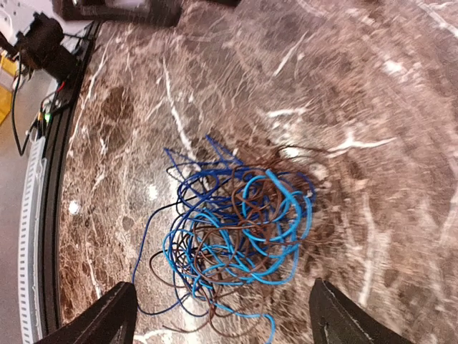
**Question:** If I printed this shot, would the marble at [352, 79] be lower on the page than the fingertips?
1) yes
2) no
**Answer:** 2)

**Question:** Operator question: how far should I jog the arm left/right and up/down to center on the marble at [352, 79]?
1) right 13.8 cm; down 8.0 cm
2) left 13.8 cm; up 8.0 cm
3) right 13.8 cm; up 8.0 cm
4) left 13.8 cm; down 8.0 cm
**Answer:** 3)

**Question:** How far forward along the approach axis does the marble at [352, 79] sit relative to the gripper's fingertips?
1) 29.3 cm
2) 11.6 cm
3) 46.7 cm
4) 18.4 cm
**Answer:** 4)

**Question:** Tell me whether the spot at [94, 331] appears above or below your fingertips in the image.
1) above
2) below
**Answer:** 2)

